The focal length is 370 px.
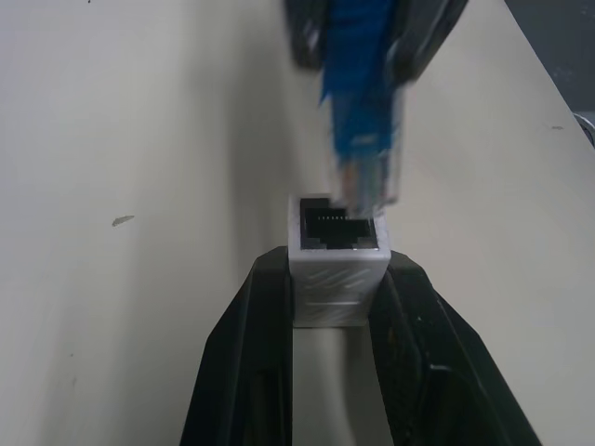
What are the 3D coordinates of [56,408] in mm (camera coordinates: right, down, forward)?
(-60, 46, 89)

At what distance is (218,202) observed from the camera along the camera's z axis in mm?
120

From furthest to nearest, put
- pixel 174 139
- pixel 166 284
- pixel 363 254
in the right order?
pixel 174 139, pixel 166 284, pixel 363 254

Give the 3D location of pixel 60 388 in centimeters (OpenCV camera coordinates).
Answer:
(-6.0, 4.2, 9.2)

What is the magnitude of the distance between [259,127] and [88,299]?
0.082 metres

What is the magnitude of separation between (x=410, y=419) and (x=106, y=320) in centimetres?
8.2

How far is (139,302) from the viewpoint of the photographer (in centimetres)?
10.3

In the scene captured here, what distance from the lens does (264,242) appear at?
113mm

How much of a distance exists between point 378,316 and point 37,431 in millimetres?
85

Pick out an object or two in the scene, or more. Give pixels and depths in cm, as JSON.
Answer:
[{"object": "white coupler", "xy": [337, 252], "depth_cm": 7.3}]

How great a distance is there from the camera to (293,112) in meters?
0.143

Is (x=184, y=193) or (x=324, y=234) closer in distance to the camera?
(x=324, y=234)

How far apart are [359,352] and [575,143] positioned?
123 mm

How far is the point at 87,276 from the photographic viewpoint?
0.350ft

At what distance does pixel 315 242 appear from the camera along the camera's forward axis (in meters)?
0.075

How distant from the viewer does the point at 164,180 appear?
0.407ft

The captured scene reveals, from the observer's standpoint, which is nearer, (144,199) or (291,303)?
(291,303)

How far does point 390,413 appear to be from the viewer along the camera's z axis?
0.073m
